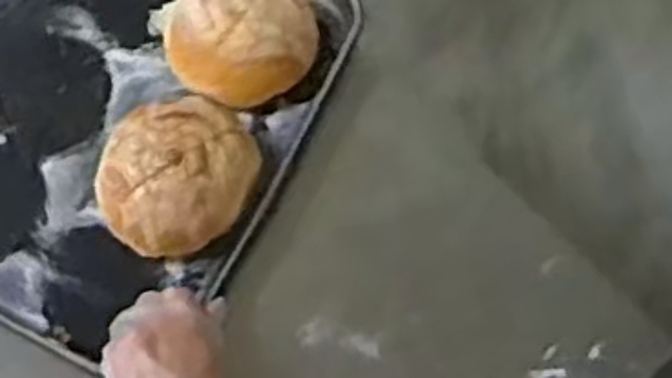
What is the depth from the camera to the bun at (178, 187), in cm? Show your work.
Edges: (94, 178), (258, 176)
True span parallel to the image plane: about 13.3 cm
Span in the image = sqrt((258 - 94)^2 + (178 - 176)^2) = 164 px
Focal length: about 1040 px
Depth = focal length * true span / span in the image = 1040 * 13.3 / 164 = 84.3 cm
